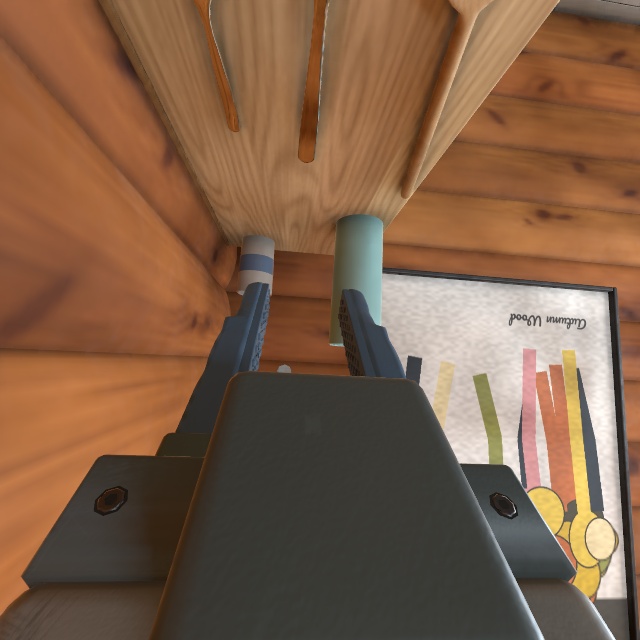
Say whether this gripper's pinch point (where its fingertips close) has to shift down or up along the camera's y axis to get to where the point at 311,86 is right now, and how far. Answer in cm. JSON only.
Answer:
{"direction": "up", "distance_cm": 16.5}

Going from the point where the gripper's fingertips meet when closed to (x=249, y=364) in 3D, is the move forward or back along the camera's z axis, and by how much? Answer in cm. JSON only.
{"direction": "back", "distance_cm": 6.5}

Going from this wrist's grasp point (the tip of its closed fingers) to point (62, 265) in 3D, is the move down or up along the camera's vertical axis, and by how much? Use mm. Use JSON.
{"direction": "up", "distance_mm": 22}

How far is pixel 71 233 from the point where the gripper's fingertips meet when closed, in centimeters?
15.1

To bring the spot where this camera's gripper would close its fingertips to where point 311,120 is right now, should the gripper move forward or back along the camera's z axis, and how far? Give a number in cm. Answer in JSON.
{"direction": "forward", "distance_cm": 11.5}

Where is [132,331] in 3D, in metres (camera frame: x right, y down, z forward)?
(-0.176, 0.011, 0.300)

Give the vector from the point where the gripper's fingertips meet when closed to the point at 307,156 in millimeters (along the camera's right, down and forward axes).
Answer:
(-5, -163, 172)

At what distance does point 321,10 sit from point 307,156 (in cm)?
16.0

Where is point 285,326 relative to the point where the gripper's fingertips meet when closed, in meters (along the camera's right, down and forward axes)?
(-0.073, 0.026, 0.586)

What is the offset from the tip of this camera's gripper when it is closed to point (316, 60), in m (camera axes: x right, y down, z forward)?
(0.006, -0.164, 0.047)

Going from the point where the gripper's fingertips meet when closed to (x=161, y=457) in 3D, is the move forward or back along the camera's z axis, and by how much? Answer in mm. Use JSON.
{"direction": "back", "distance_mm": 109}

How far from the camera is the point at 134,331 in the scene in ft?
0.996

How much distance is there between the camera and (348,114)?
283mm

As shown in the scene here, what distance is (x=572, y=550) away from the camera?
2.441ft

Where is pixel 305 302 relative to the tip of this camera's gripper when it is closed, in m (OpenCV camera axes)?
(-0.027, -0.032, 0.612)

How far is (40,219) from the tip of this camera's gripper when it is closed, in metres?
0.147

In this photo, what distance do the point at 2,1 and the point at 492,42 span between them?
0.278 metres

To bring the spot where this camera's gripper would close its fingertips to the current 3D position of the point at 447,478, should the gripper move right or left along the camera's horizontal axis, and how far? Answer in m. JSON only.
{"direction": "right", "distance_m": 0.022}

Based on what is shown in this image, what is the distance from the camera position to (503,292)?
31.76 inches
